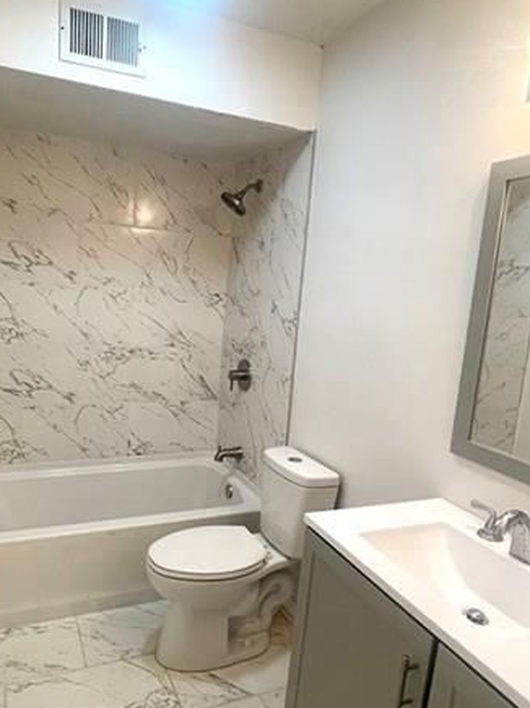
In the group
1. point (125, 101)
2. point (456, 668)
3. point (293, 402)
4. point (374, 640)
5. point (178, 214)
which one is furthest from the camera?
point (178, 214)

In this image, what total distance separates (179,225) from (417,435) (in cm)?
182

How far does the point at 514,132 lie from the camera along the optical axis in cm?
144

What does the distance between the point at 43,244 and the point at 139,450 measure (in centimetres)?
123

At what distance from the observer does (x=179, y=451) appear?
306cm

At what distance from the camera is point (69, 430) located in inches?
108

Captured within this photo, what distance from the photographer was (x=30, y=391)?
8.58ft

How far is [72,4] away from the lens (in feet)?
5.81

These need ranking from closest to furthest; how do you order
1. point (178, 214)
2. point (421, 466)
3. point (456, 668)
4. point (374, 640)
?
point (456, 668), point (374, 640), point (421, 466), point (178, 214)

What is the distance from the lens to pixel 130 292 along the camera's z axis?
2.80m

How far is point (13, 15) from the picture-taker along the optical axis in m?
1.69

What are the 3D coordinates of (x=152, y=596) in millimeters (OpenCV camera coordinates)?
(-528, 1120, 2292)

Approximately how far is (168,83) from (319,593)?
1.80 metres

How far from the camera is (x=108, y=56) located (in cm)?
184

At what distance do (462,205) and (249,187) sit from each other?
137 cm

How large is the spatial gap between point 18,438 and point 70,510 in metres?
0.47

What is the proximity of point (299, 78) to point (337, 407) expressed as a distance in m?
1.33

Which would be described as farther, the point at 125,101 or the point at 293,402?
the point at 293,402

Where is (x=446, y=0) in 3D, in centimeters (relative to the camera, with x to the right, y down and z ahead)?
(52, -103, 164)

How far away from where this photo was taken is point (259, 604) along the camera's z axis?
2.05 m

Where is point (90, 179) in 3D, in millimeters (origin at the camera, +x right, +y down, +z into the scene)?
(-911, -886, 2647)

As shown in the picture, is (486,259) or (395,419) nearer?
(486,259)

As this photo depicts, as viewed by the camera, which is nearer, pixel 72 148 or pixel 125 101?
pixel 125 101
